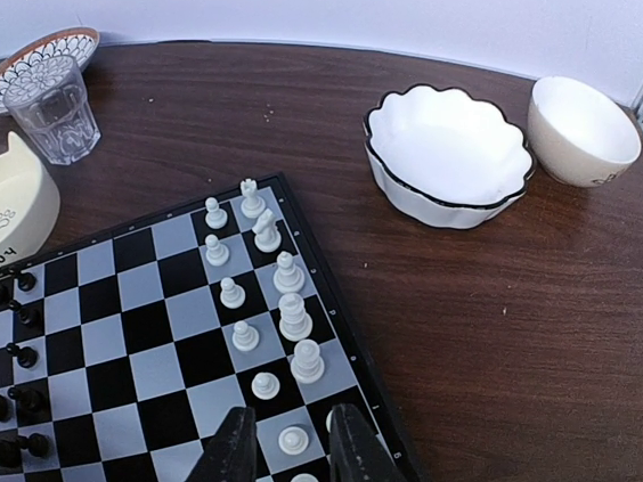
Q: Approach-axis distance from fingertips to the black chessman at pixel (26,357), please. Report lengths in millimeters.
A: Around 93 mm to go.
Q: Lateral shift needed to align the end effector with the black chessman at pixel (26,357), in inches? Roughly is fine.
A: Looks like 7 in left.
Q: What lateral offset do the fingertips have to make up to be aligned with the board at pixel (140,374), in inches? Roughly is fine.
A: Approximately 4 in left.
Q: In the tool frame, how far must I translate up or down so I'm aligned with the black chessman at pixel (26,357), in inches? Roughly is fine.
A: Move the gripper 3 in down.
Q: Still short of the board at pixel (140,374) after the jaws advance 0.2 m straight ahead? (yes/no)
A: no
